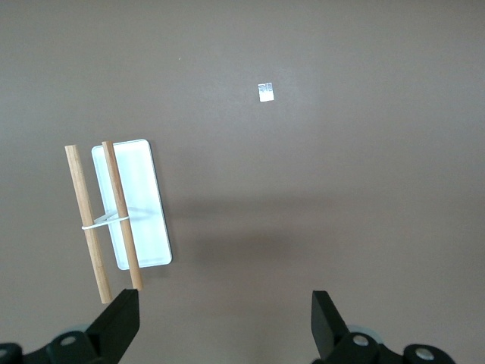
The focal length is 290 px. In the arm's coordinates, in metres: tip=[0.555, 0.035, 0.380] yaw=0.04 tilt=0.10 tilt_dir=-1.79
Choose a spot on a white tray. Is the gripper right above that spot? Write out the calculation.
White tray: at (133, 155)
Where the gripper would land: (244, 181)
Offset right in the image: about -0.199 m
Offset up in the image: about 0.053 m
Image right, in the arm's axes = (cos(yaw), sin(yaw)) = (cos(0.04), sin(0.04)) = (0.999, 0.040)
Image up, in the arm's axes = (-sin(yaw), cos(yaw)) = (-0.040, 0.999)
Move = offset right * image right + offset up * image up = -0.199 * (0.999, 0.040) + 0.053 * (-0.040, 0.999) = (-0.201, 0.045) m
Target = tip + move = (0.555, 0.035) + (-0.201, 0.045) = (0.354, 0.080) m
Distance to move = sqrt((-0.201)^2 + 0.045^2) = 0.206 m
Lined up (within 0.02 m)? 0.206 >= 0.02, so no
